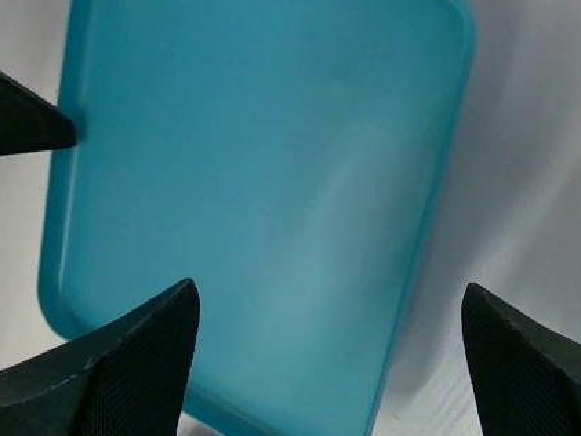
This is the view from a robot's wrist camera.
Operator: Estimate how far the surface at (333, 370) lies from the surface at (336, 389) in the physical scene. (Unit: centimetres) Reply in plain English.
Robot: Straight line: 0.8 cm.
Operator: how far away is the surface at (509, 87) from the camera in this shot
(Unit: centimetres) Reply in plain English.
Robot: The depth is 19.3 cm.
Operator: Please verify whether the lens is less than 10 cm from the surface at (483, 214). Reply YES or NO.
Robot: NO
Operator: What's the 3D distance the surface at (483, 254) to the surface at (483, 214)? (Unit: centimetres) Reply in plain English.
Robot: Around 1.5 cm.
Operator: depth of the surface at (333, 370)
(Unit: centimetres) Reply in plain English.
Robot: It's 21.6 cm away.
Operator: Could you tell me how far apart the surface at (290, 322) and the surface at (509, 87) really are? (Unit: centimetres) Reply in plain English.
Robot: Around 12.6 cm.
